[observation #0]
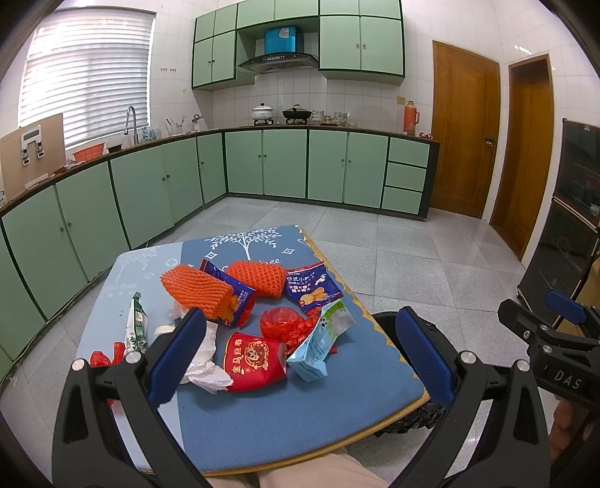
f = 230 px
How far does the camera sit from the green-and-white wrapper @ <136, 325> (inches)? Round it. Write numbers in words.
eleven inches
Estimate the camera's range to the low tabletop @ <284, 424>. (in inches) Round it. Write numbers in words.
eight inches
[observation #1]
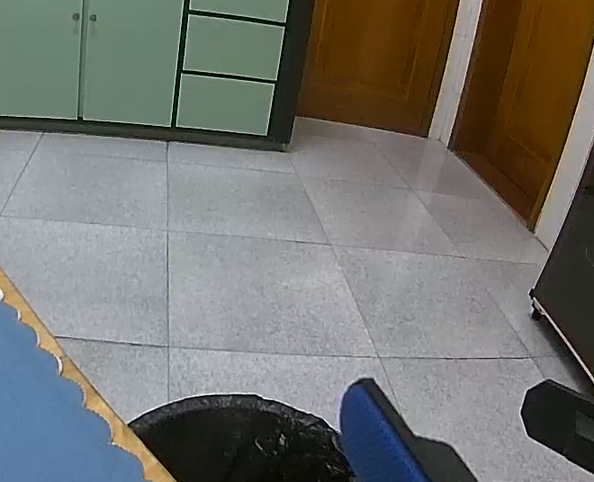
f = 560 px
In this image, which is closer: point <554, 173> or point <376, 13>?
point <554, 173>
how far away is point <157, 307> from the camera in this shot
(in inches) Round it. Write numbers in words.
forty-nine inches
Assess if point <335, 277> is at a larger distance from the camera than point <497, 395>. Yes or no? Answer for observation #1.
yes
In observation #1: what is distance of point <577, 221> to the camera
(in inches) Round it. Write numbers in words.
fifty-six inches
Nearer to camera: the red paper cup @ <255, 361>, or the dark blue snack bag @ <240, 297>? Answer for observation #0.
the red paper cup
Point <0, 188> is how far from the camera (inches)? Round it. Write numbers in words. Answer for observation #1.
sixty-one inches
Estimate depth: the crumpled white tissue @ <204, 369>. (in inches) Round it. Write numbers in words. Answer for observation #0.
nine inches
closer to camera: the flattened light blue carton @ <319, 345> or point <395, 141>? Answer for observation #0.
the flattened light blue carton @ <319, 345>
